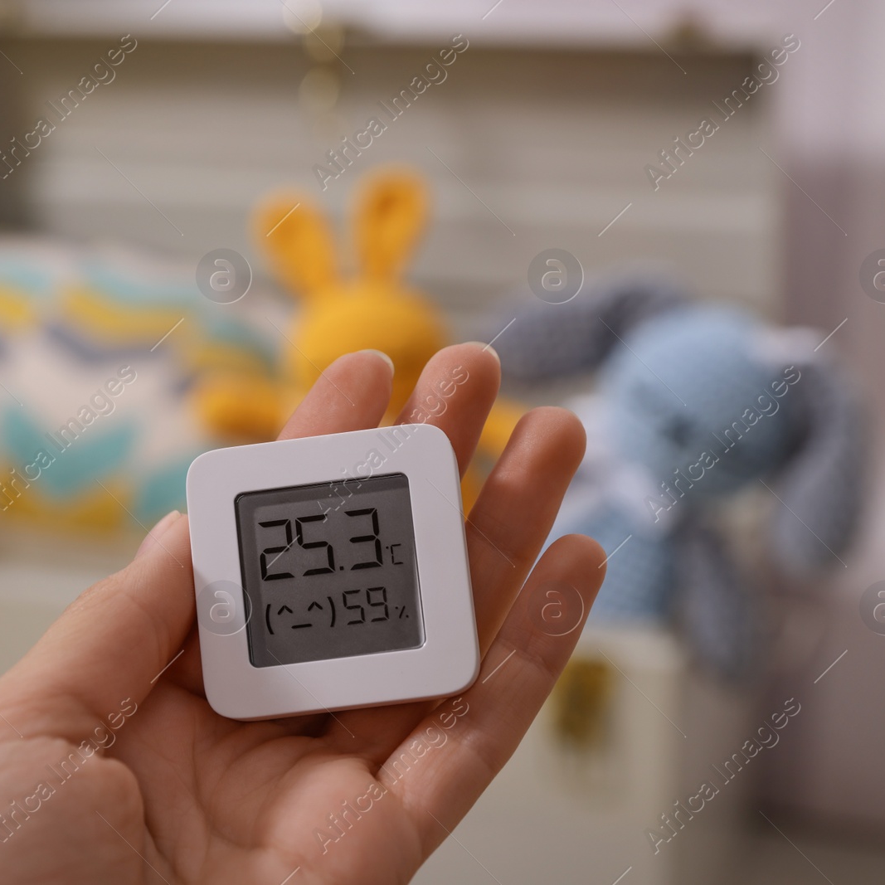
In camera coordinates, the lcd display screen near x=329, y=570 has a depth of 25 cm.
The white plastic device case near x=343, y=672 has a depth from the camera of 25 cm.
